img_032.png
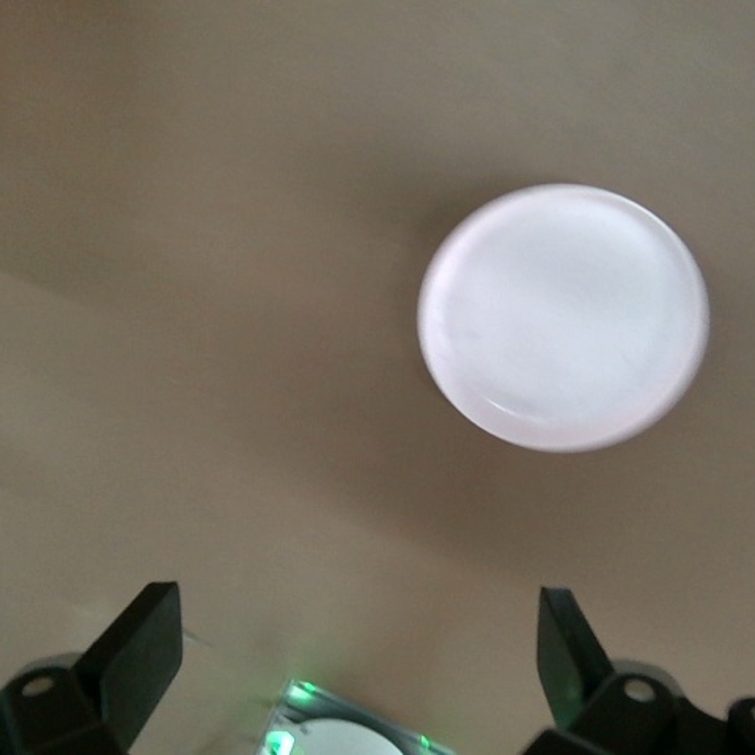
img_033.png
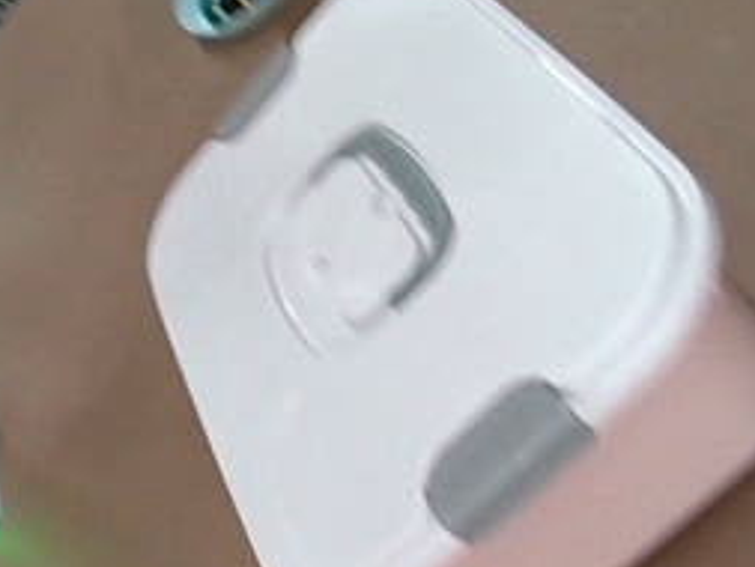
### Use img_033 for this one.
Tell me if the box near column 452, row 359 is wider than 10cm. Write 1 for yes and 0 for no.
1

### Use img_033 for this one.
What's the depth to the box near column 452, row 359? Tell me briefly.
It's about 46.9cm away.

